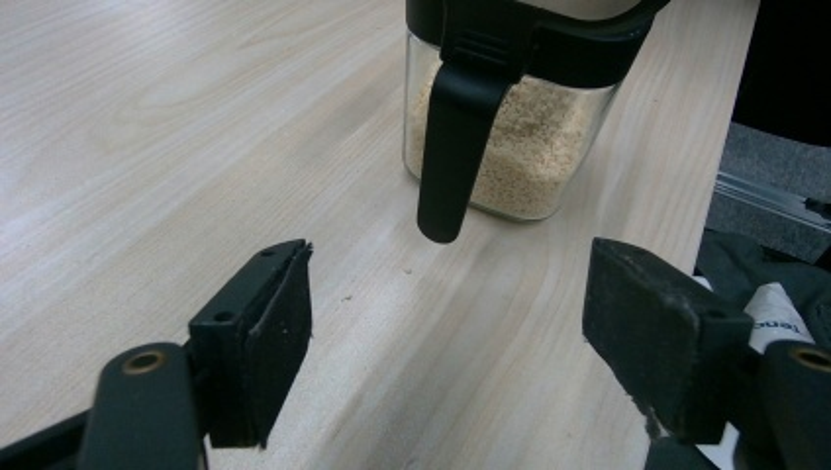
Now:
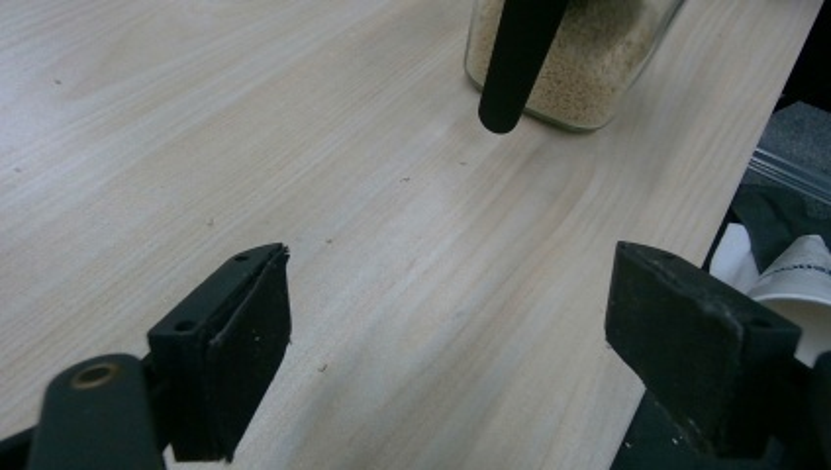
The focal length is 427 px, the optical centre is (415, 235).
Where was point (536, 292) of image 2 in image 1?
[497, 422]
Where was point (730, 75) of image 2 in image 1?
[670, 142]
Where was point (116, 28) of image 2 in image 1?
[26, 147]
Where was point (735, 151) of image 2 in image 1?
[688, 223]
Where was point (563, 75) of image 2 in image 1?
[503, 172]
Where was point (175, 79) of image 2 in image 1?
[91, 202]
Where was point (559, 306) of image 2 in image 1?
[523, 436]
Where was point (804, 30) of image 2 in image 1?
[731, 89]
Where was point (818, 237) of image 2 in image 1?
[778, 286]
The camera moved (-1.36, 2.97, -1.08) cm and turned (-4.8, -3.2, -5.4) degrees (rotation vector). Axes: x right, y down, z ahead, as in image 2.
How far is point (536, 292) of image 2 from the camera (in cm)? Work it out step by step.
In image 1: (497, 422)
Lens distortion: small
Without the rotation = (497, 422) rotated by (4.8, 3.2, 5.4) degrees = (503, 390)
Parallax in y = 390 - 292 = 98 px
Pixels from centre = 390 - 235 = 155 px
Depth = (focal length * move down - pixels from centre * move ahead) / parallax = (427 * 2.97 - 155 * (-1.08)) / 98 = (1268.19 - (-167.4)) / 98 = 1435.59 / 98 = 14.6 cm
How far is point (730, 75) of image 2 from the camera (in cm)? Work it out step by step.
In image 1: (670, 142)
Lens distortion: small
Without the rotation = (670, 142) rotated by (4.8, 3.2, 5.4) degrees = (719, 127)
Parallax in y = 127 - 75 = 52 px
Pixels from centre = 127 - 235 = -108 px
Depth = (focal length * move down - pixels from centre * move ahead) / parallax = (427 * 2.97 - (-108) * (-1.08)) / 52 = (1268.19 - 116.64) / 52 = 1151.55 / 52 = 22.1 cm
